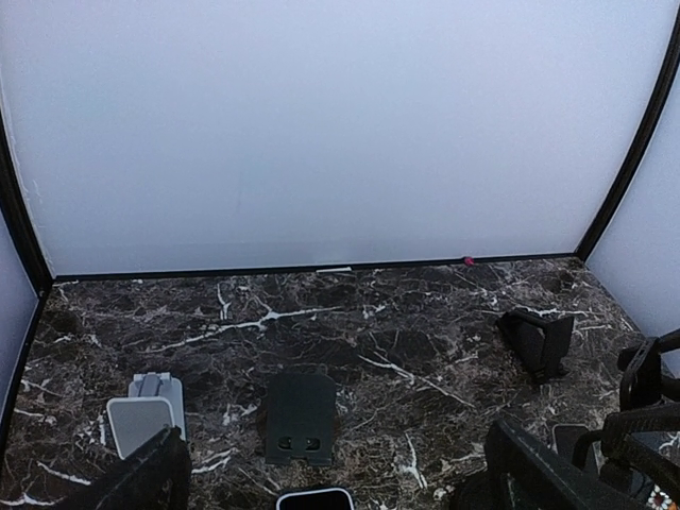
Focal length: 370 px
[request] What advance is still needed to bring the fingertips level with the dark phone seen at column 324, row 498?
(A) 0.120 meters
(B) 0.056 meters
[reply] A
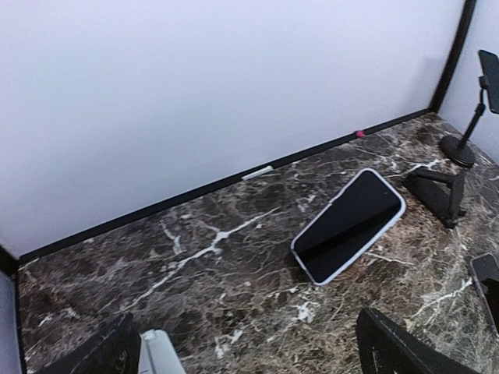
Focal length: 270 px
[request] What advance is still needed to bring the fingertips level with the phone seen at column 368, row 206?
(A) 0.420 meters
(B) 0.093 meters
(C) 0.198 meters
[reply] C
